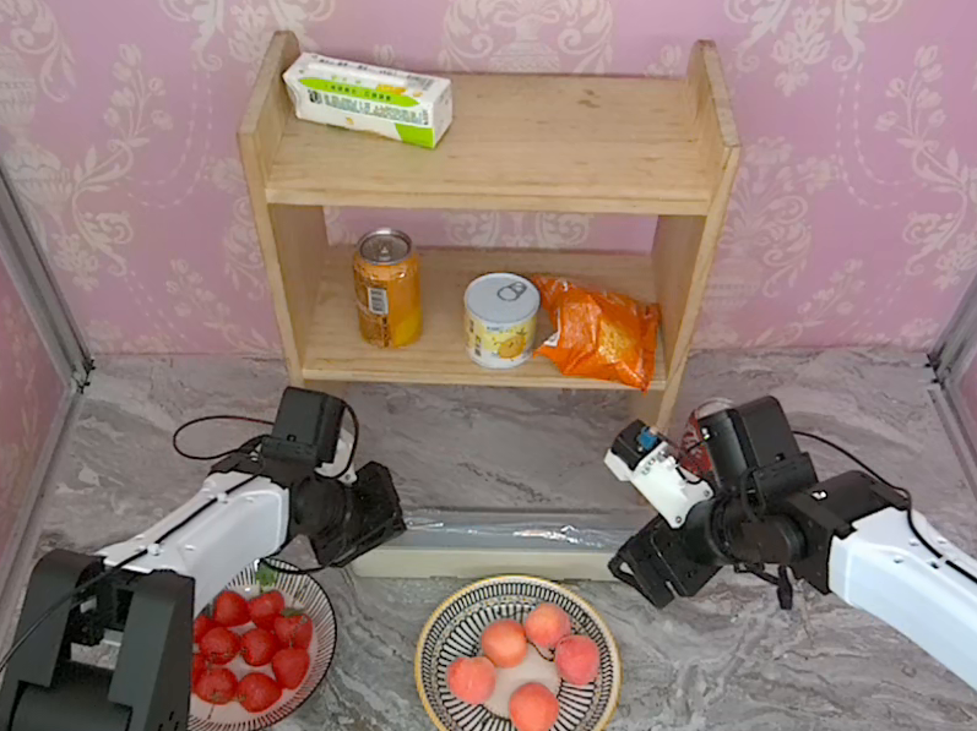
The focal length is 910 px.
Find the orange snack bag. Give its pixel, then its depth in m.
(615, 338), 0.886 m
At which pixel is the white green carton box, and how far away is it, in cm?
(358, 94), 78.1 cm
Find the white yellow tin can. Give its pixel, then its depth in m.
(499, 307), 0.903 m
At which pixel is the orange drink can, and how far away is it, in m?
(386, 265), 0.866 m
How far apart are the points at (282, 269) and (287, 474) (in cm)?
21.1
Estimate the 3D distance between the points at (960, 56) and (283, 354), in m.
0.758
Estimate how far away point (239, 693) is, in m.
0.902
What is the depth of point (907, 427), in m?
1.158
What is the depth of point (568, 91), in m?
0.864
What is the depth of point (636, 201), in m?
0.757
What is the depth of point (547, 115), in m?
0.833
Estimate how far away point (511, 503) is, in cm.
108.7
